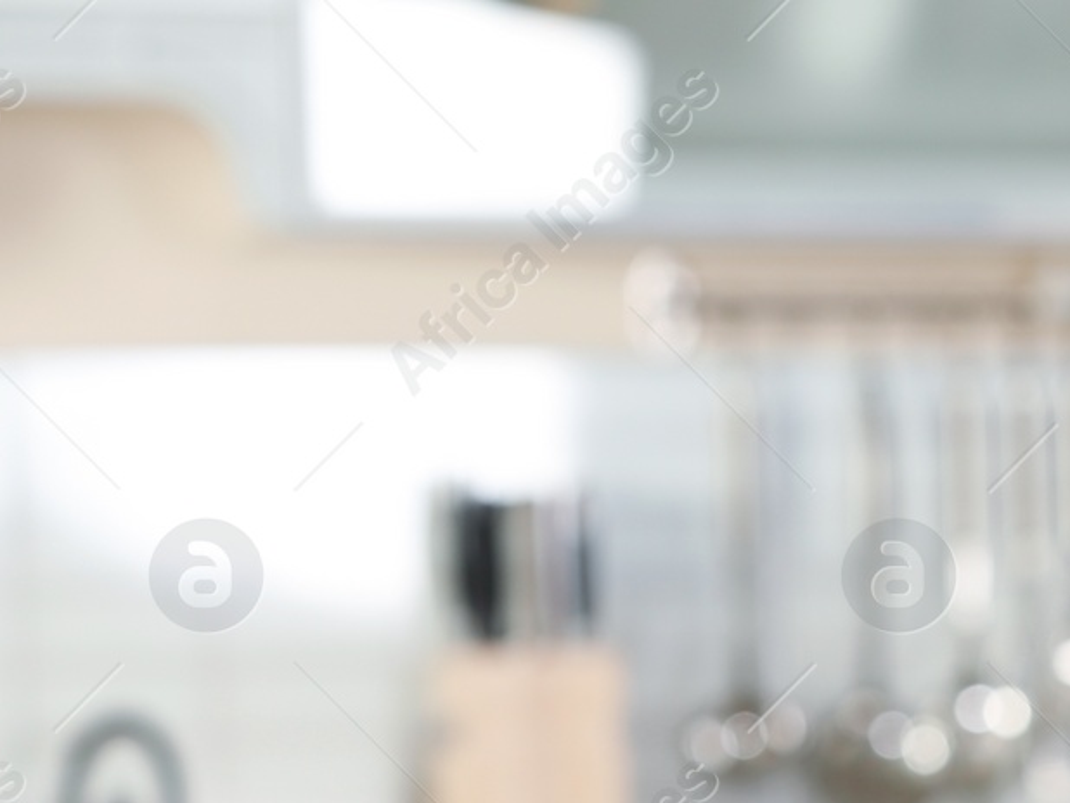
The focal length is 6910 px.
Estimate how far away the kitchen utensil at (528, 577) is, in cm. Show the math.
Edge pixels: (446, 567), (591, 567)
Physical size ≈ 14.5 cm
Size in pixels = 591 − 446 = 145 px
Depth = focal length × physical size / size in pixels = 6910 × 14.5 / 145 = 691.0 cm
